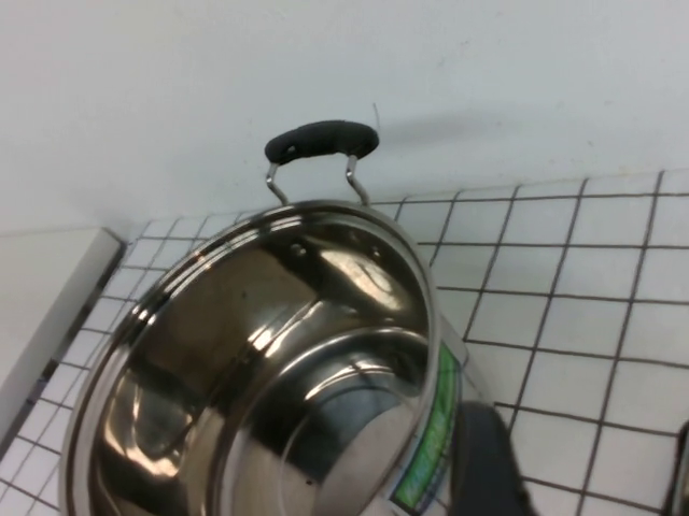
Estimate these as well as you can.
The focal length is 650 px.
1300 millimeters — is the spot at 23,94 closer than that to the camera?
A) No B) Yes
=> B
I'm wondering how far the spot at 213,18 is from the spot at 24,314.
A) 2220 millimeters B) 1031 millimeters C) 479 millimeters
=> C
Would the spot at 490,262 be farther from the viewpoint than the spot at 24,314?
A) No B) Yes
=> A
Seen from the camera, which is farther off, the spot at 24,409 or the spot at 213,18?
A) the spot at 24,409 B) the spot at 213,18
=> A
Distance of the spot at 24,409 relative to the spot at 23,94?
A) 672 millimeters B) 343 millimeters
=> B
